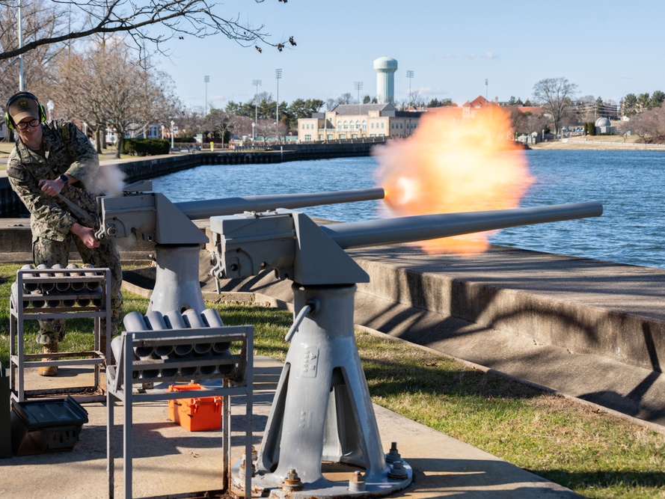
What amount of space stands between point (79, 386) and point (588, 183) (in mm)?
57141

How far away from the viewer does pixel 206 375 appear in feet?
14.2

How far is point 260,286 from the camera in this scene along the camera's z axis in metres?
12.5

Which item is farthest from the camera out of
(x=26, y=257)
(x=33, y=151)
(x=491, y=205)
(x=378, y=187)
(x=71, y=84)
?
(x=71, y=84)

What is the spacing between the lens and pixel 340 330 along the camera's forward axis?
4.69 meters

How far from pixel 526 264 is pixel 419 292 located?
189 cm

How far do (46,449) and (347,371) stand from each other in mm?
1893

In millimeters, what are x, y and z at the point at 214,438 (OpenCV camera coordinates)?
(-738, 1182, 5667)

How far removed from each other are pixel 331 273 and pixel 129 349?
1061mm

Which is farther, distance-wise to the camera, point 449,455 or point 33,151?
point 33,151

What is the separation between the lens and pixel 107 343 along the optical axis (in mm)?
6105

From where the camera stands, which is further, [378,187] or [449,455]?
[378,187]

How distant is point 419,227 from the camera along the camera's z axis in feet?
17.2

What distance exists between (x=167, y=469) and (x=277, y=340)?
3927 mm

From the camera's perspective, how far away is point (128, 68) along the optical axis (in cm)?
6976

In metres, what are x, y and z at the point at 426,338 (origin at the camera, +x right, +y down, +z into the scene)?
(0.98, 0.93, 9.47)

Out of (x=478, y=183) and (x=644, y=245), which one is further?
(x=644, y=245)

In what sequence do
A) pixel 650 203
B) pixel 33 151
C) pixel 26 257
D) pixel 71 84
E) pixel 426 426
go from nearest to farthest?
pixel 426 426 < pixel 33 151 < pixel 26 257 < pixel 650 203 < pixel 71 84

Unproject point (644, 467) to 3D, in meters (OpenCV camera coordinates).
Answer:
(1.82, 1.28, 5.29)

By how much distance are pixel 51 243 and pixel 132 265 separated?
7.26 meters

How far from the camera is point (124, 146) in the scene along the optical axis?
7896 cm

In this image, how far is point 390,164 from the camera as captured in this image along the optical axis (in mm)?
11098

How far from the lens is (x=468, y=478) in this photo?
16.2 feet
